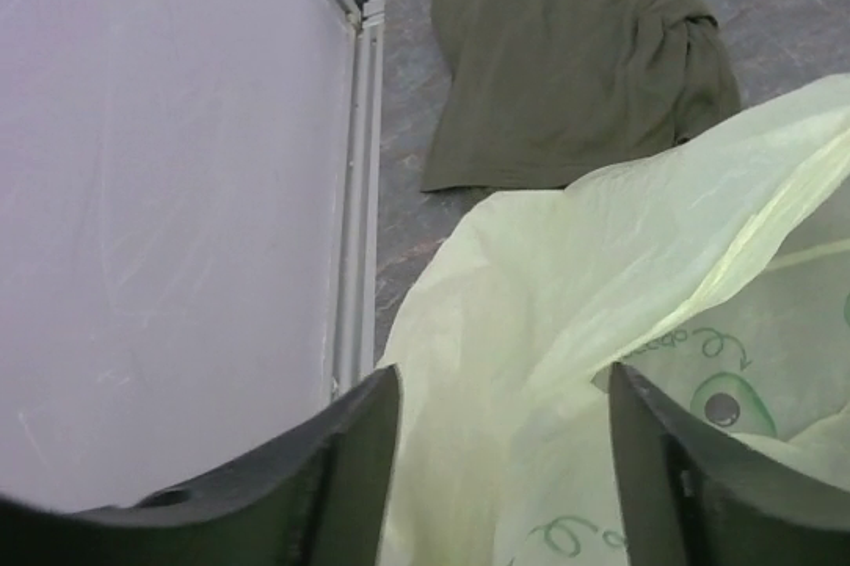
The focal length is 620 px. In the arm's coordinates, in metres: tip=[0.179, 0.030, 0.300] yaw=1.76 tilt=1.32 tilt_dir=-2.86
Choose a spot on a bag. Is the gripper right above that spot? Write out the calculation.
Bag: pixel (849, 362)
Going straight down, the gripper lands at: (654, 502)
Error right in the image ≈ 0.131 m
Error up in the image ≈ 0.080 m
Image right, in the arm's axes = (cos(yaw), sin(yaw)) = (cos(1.76), sin(1.76)) = (-0.188, 0.982)
Image up, in the arm's axes = (-sin(yaw), cos(yaw)) = (-0.982, -0.188)
Move = error right × image right + error up × image up = 0.131 × (-0.188, 0.982) + 0.080 × (-0.982, -0.188) = (-0.103, 0.114) m
New position = tip + move = (0.179, 0.030) + (-0.103, 0.114) = (0.076, 0.144) m
Distance to move = √((-0.103)² + 0.114²) = 0.154 m
Lined up (within 0.02 m)? 0.154 ≥ 0.02, so no
